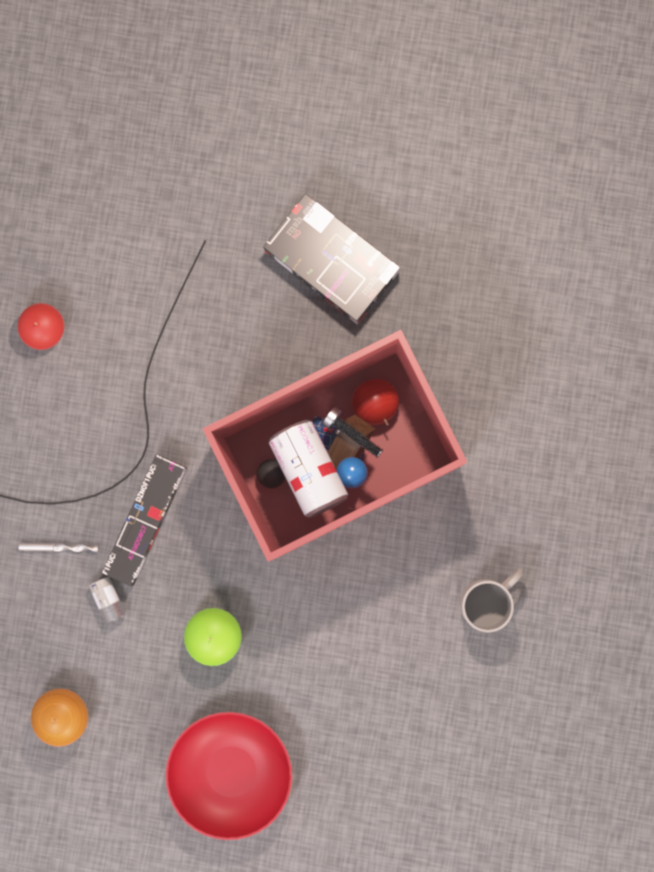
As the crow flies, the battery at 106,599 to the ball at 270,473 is 30 cm.
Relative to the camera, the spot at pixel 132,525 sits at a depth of 263 cm.
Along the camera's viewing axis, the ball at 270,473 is 263 cm out.
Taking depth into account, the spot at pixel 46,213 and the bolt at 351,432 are 59 cm apart.
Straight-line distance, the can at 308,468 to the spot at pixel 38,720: 54 cm.
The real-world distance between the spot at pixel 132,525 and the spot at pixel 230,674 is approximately 26 cm.
